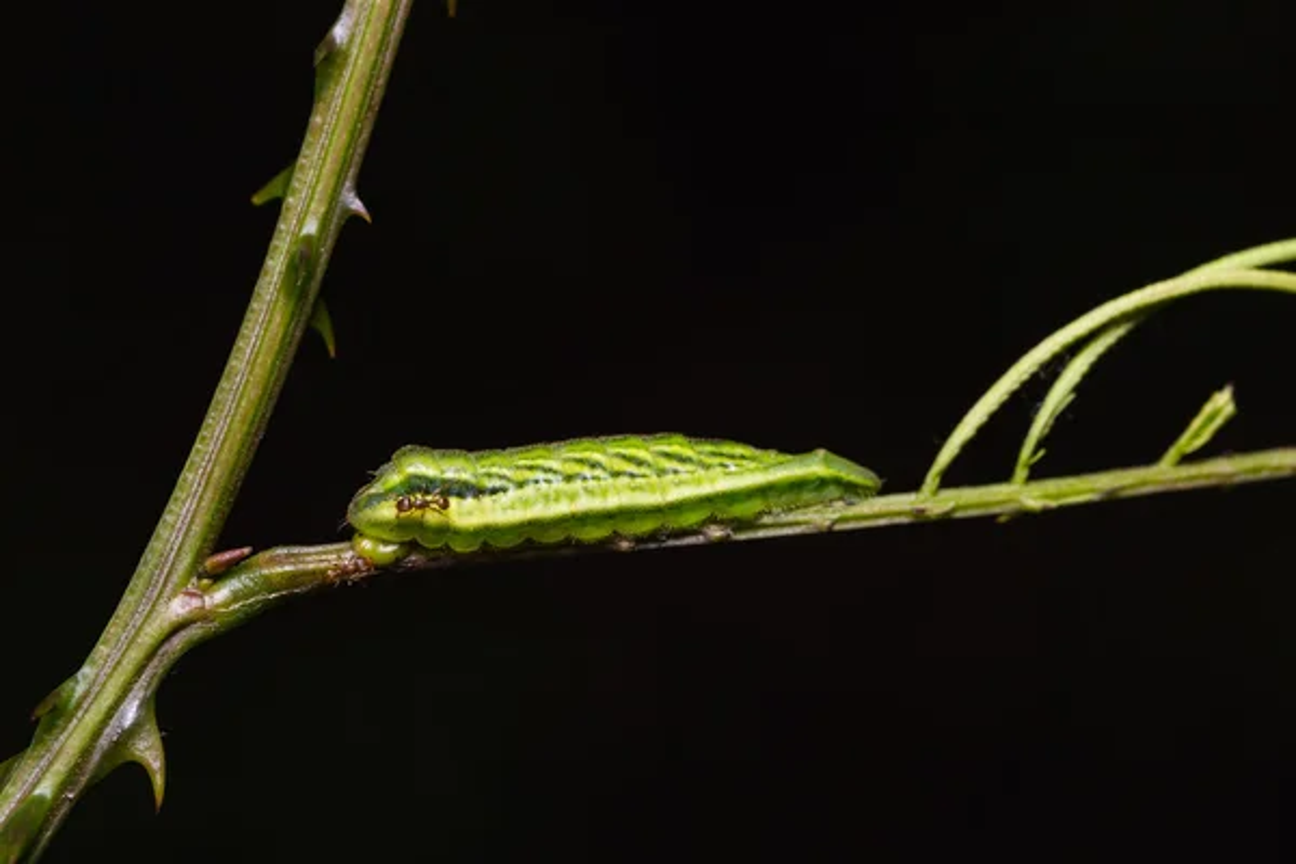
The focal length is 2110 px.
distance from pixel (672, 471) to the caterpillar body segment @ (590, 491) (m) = 0.003
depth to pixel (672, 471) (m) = 0.076
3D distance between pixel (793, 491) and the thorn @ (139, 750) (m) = 0.025
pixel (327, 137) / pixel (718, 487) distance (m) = 0.020
